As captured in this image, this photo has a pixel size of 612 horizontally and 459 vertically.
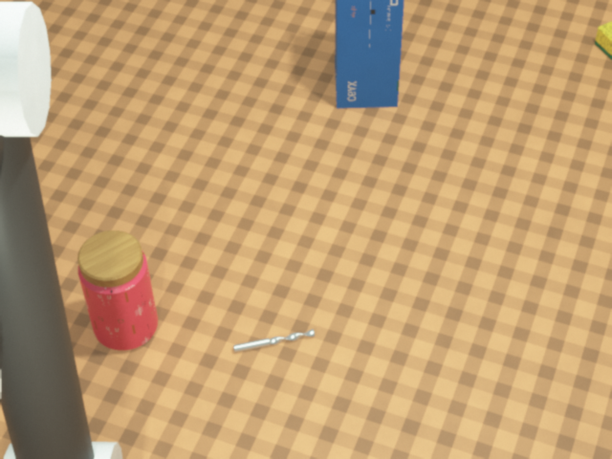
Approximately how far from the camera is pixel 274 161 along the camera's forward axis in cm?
142.1

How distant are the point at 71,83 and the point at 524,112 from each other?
1.862 feet

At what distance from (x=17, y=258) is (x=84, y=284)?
1.217 feet

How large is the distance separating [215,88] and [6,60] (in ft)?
2.657

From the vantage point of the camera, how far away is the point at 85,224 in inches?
53.67

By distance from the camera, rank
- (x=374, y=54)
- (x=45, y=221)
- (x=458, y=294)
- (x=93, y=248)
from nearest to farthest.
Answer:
(x=45, y=221) < (x=93, y=248) < (x=458, y=294) < (x=374, y=54)

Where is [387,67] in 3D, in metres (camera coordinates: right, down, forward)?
(0.097, -0.193, 1.424)

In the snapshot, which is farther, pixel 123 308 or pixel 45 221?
pixel 123 308

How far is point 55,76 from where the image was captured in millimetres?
1521

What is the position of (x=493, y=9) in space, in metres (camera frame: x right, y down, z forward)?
(0.250, -0.293, 1.591)

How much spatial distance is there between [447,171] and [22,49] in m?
0.774

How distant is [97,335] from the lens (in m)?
1.245

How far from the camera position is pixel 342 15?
1.361 meters

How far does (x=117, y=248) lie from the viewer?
118.0cm

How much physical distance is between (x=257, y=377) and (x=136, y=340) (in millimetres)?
132

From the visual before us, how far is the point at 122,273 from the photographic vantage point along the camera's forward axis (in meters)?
1.160

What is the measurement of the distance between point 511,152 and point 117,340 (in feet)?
1.711

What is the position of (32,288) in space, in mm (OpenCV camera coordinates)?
(-189, 41, 830)

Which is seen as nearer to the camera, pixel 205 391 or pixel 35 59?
pixel 35 59

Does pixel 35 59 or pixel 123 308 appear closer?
pixel 35 59

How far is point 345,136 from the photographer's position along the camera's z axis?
4.742ft

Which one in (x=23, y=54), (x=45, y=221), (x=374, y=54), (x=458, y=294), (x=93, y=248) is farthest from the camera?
(x=374, y=54)

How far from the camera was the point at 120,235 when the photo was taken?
46.85 inches
